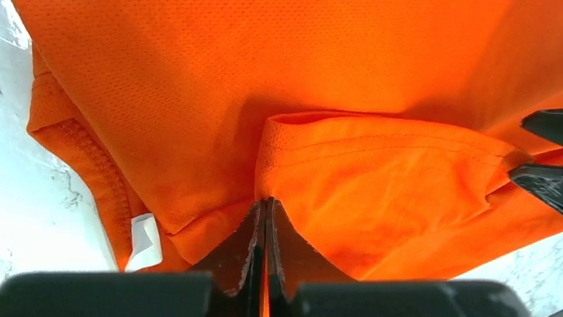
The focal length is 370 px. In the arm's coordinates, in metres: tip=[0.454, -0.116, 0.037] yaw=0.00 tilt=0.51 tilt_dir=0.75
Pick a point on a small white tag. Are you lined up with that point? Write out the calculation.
Small white tag: pixel (146, 254)
Spot straight below the gripper: (251, 185)
Error right in the picture ~ -0.049 m
Error up in the picture ~ -0.016 m
Picture right, in the arm's axes = (cos(yaw), sin(yaw)) = (cos(0.00), sin(0.00)) = (1.000, 0.000)
Picture up, in the arm's axes = (-sin(yaw), cos(yaw)) = (0.000, 1.000)
Move = error right * picture right + error up * picture up = -0.049 * (1.000, 0.000) + (-0.016) * (0.000, 1.000) = (-0.049, -0.016) m
Target = tip + move = (0.454, -0.116) + (-0.049, -0.016) = (0.405, -0.132) m
Distance to move = sqrt((-0.049)**2 + (-0.016)**2) = 0.052 m
Lined up (within 0.02 m)? 0.052 >= 0.02, so no
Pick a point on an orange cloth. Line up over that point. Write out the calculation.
Orange cloth: pixel (367, 103)
Spot straight below the gripper: (251, 185)
Error right in the picture ~ 0.055 m
Error up in the picture ~ 0.031 m
Picture right, in the arm's axes = (cos(yaw), sin(yaw)) = (cos(0.00), sin(0.00)) = (1.000, 0.000)
Picture up, in the arm's axes = (-sin(yaw), cos(yaw)) = (0.000, 1.000)
Move = error right * picture right + error up * picture up = 0.055 * (1.000, 0.000) + 0.031 * (0.000, 1.000) = (0.055, 0.031) m
Target = tip + move = (0.454, -0.116) + (0.055, 0.031) = (0.509, -0.085) m
Distance to move = sqrt(0.055**2 + 0.031**2) = 0.063 m
Lined up before the move (within 0.02 m)? 0.063 >= 0.02, so no
